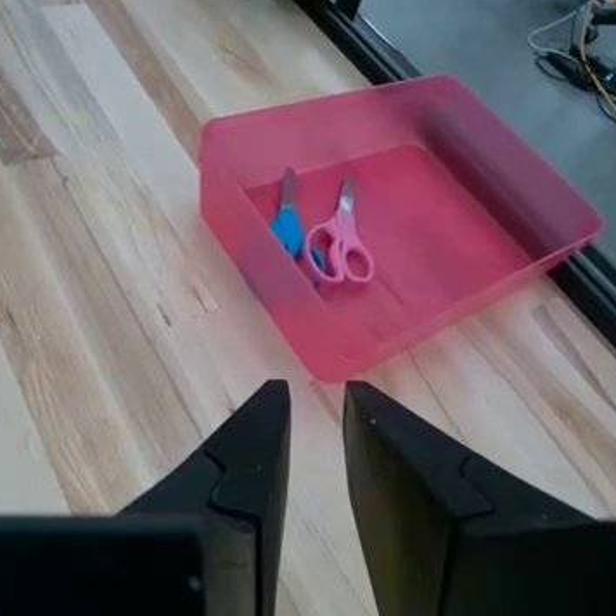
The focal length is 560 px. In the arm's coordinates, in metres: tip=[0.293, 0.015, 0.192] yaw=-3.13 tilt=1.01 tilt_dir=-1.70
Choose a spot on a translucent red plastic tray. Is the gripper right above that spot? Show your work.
Translucent red plastic tray: at (474, 218)
Where the gripper would land: (192, 591)
Gap right in the picture ~ 0.219 m
Gap up in the picture ~ 0.297 m
Picture right, in the arm's axes = (cos(yaw), sin(yaw)) = (cos(-3.13), sin(-3.13)) = (-1.000, -0.012)
Picture up, in the arm's axes = (-sin(yaw), cos(yaw)) = (0.012, -1.000)
Move = gap right * picture right + gap up * picture up = 0.219 * (-1.000, -0.012) + 0.297 * (0.012, -1.000) = (-0.215, -0.300) m
New position = tip + move = (0.293, 0.015) + (-0.215, -0.300) = (0.078, -0.285) m
Length of the move = sqrt((-0.215)**2 + (-0.300)**2) = 0.369 m
Lined up (within 0.02 m)? 0.369 >= 0.02, so no
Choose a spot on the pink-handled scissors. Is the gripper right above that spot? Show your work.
Pink-handled scissors: at (331, 237)
Where the gripper would land: (192, 591)
Gap right in the picture ~ 0.083 m
Gap up in the picture ~ 0.239 m
Picture right, in the arm's axes = (cos(yaw), sin(yaw)) = (cos(-3.13), sin(-3.13)) = (-1.000, -0.012)
Picture up, in the arm's axes = (-sin(yaw), cos(yaw)) = (0.012, -1.000)
Move = gap right * picture right + gap up * picture up = 0.083 * (-1.000, -0.012) + 0.239 * (0.012, -1.000) = (-0.080, -0.240) m
New position = tip + move = (0.293, 0.015) + (-0.080, -0.240) = (0.213, -0.225) m
Length of the move = sqrt((-0.080)**2 + (-0.240)**2) = 0.253 m
Lined up (within 0.02 m)? 0.253 >= 0.02, so no
